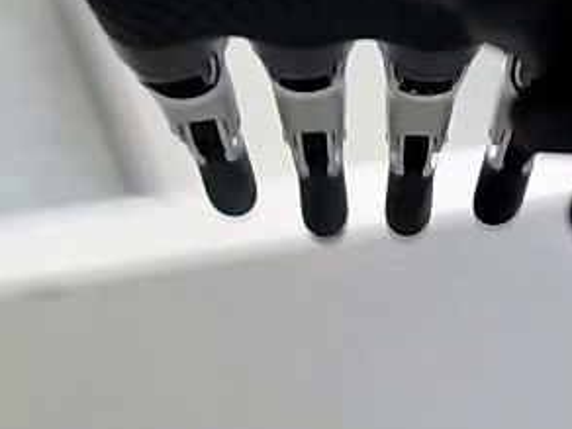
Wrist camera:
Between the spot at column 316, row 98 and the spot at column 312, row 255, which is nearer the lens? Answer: the spot at column 316, row 98
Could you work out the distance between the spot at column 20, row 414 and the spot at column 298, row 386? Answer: 240 millimeters
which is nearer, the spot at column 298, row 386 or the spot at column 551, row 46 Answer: the spot at column 551, row 46
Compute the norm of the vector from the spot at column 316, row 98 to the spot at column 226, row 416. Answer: 418 millimeters
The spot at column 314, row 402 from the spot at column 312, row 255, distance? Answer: 128 millimeters
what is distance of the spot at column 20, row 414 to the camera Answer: 539 millimeters
